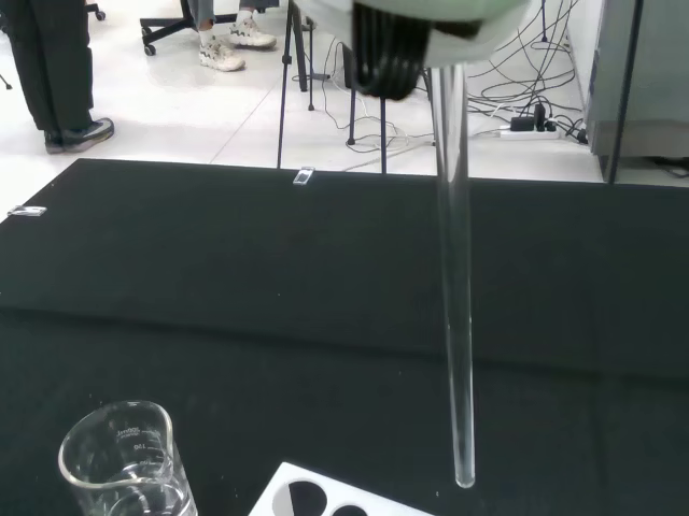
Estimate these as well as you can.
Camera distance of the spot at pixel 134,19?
173.3 in
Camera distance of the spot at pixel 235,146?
108.0 in
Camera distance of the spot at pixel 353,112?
106.1 in
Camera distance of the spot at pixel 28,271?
28.8 in
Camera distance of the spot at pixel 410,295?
26.1 in
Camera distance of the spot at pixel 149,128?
115.8 in
